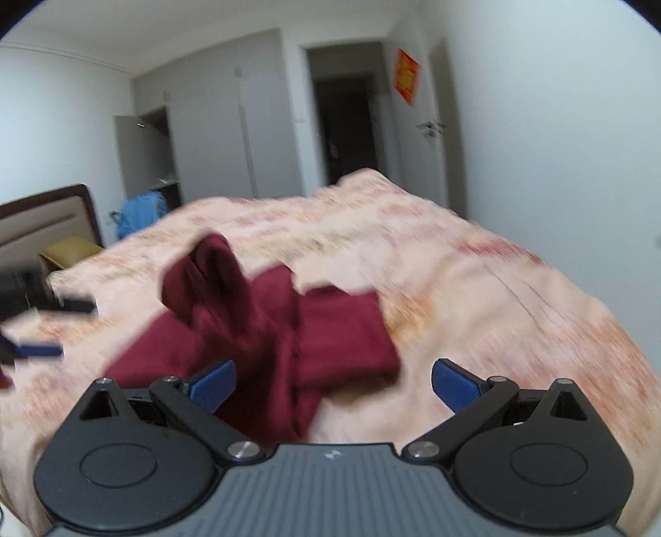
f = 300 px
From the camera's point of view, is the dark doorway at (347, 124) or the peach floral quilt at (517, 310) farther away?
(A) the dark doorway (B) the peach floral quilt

(A)

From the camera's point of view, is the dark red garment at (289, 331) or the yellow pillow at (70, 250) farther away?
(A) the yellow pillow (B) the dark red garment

(A)

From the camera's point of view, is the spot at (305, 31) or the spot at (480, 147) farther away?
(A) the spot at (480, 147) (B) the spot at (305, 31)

(B)

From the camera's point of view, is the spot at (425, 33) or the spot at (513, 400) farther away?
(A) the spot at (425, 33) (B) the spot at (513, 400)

(A)

